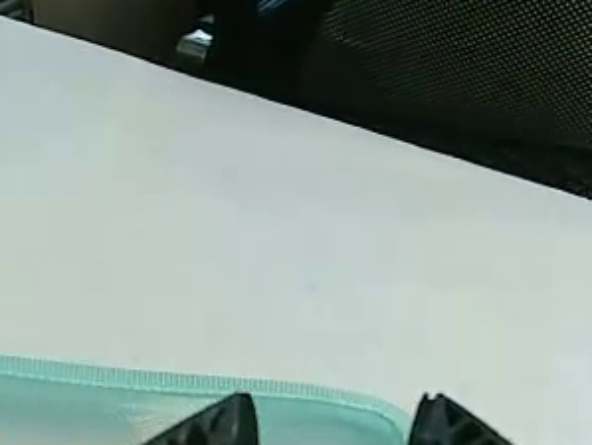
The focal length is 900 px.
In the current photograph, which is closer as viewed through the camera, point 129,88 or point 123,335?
point 123,335

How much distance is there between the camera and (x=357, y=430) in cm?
28.3

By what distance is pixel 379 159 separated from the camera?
0.424 m

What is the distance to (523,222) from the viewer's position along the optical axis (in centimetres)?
40.2

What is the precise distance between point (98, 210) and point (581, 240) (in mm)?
209

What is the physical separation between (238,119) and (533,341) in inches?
7.07

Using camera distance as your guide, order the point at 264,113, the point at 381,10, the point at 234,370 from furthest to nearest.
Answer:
the point at 381,10, the point at 264,113, the point at 234,370

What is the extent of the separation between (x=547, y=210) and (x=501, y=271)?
60 mm

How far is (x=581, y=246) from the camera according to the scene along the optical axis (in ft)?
1.291

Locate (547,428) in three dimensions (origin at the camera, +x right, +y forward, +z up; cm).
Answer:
(8.5, 30.0, -7.0)

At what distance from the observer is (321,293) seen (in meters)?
0.337

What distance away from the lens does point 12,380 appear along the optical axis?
0.276m

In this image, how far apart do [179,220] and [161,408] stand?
0.337ft

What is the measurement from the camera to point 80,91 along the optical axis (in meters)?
0.432

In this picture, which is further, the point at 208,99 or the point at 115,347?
the point at 208,99

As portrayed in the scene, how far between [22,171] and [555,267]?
22.5 cm

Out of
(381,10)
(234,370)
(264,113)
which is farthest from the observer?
(381,10)

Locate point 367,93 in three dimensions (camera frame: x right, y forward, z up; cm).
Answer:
(5.3, 67.4, 9.5)

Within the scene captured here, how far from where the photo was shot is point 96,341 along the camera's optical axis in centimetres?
29.9

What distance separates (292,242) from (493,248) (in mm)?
88

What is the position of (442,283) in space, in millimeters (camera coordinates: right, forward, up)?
(58, 355, -24)

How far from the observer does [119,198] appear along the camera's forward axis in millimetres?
366
